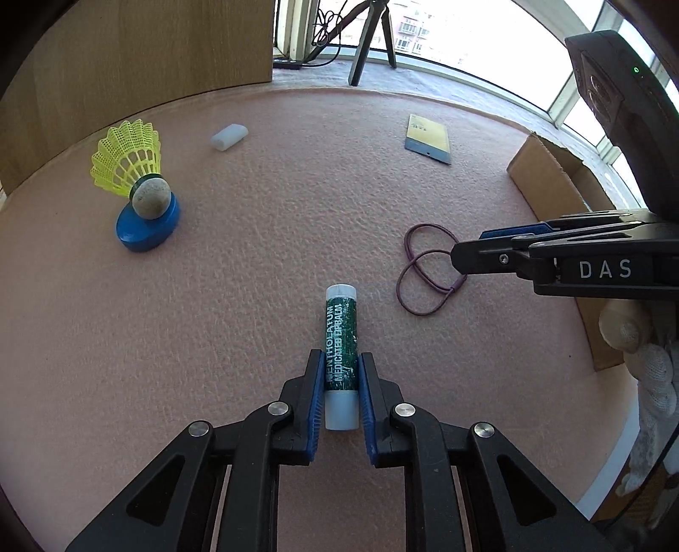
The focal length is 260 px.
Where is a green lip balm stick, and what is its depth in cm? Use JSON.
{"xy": [340, 296], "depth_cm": 13.0}
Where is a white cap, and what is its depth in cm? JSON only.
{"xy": [340, 403], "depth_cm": 10.8}
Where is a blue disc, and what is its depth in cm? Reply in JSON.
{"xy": [140, 234], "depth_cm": 12.7}
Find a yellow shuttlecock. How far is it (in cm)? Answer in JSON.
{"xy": [144, 188], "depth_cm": 11.1}
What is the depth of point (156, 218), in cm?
13.2
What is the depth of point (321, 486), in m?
0.101
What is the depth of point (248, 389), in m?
0.117
